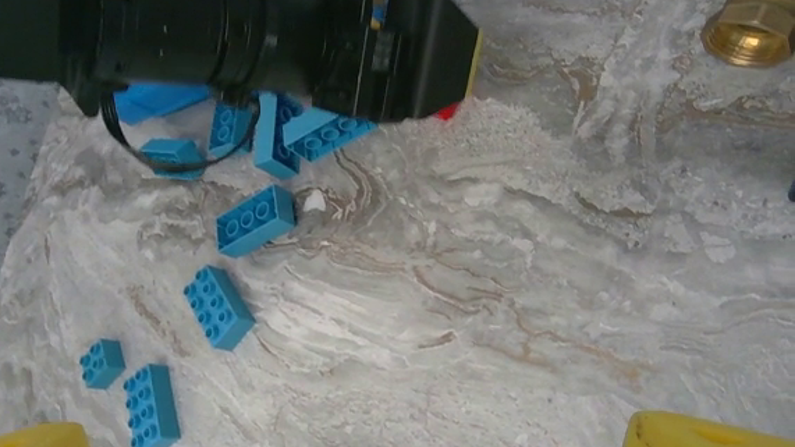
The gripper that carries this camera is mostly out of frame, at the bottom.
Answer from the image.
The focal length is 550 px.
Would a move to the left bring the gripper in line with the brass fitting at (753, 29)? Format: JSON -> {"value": false}
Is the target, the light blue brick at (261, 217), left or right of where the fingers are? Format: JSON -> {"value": "left"}
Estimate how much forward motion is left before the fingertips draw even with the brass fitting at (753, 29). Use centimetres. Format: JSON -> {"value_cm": 19.2}
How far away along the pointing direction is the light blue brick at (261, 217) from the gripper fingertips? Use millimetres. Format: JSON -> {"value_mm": 303}
